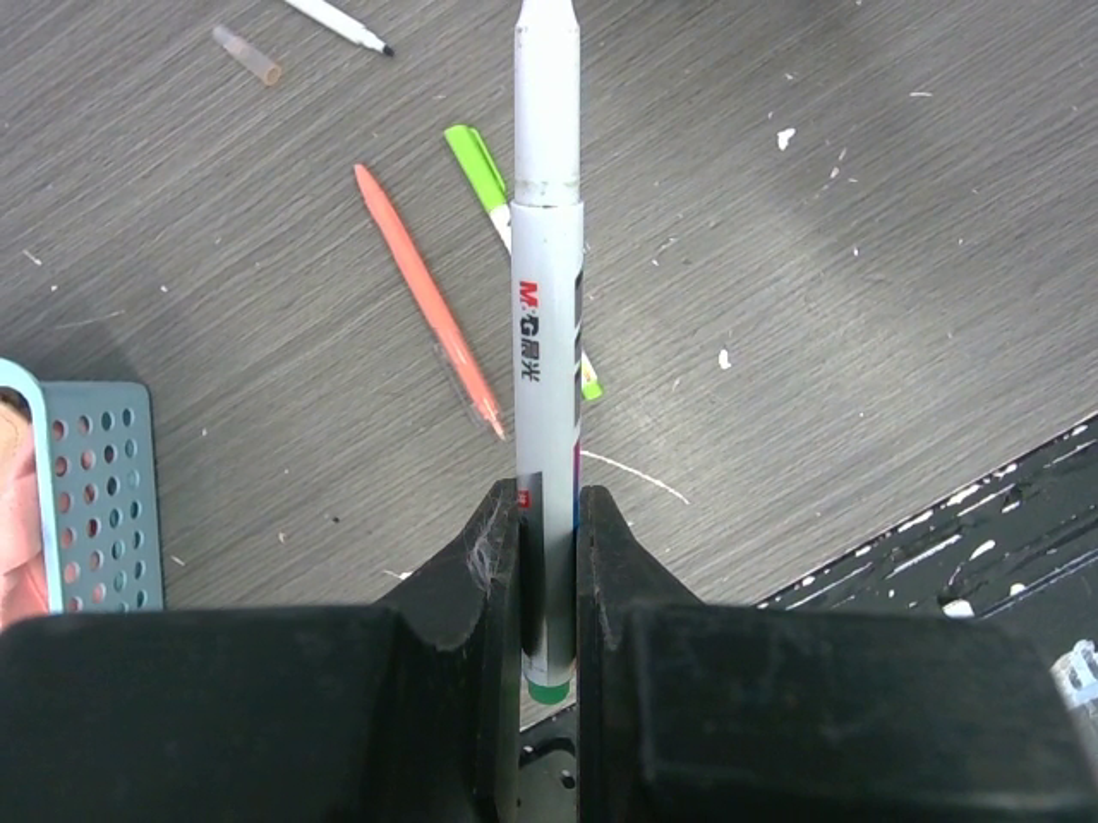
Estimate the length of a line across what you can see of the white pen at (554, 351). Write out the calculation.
True span: about 1.0 cm
Edge pixels: (515, 351), (580, 351)
Span in the image = 580 - 515 = 65 px
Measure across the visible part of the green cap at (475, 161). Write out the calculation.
True span: about 4.0 cm
Edge pixels: (458, 126), (498, 206)
Span in the image = sqrt((498 - 458)^2 + (206 - 126)^2) = 89 px
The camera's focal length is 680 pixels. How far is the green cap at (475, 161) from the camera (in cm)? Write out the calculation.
Distance = focal length * true span / span in the image = 680 * 4.0 / 89 = 30.6 cm
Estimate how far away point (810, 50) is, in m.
0.307
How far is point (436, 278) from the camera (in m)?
0.324
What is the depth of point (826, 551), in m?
0.334
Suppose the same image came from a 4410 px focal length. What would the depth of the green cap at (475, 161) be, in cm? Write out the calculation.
Distance = focal length * true span / span in the image = 4410 * 4.0 / 89 = 198.2 cm
